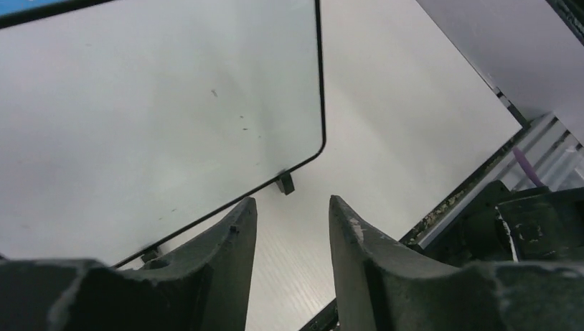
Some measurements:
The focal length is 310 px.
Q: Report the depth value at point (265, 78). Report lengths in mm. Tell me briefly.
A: Seen from the camera, point (265, 78) lies at a depth of 274 mm.
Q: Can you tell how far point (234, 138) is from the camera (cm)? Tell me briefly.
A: Point (234, 138) is at a depth of 29.2 cm.
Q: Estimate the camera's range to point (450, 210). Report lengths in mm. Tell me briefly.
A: The distance from the camera to point (450, 210) is 417 mm.
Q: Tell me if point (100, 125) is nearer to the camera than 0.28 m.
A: Yes
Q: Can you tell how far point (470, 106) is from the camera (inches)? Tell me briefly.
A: Point (470, 106) lies at roughly 19.4 in from the camera.
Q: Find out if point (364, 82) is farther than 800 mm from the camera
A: No
